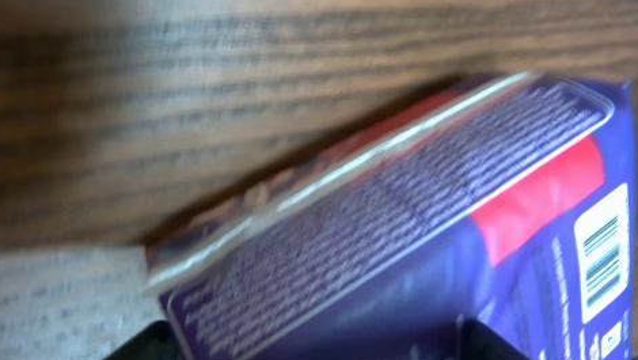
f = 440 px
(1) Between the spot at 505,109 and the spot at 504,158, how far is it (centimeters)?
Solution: 1.9 cm
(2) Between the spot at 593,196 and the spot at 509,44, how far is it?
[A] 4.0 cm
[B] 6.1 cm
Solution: B
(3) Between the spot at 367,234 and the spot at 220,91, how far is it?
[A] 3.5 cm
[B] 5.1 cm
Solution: B
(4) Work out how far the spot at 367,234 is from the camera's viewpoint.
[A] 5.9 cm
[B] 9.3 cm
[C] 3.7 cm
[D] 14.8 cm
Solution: B
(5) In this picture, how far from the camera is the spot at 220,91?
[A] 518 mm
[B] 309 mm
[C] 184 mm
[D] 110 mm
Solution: D
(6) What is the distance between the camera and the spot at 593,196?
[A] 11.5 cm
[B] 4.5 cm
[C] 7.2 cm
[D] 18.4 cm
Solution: A
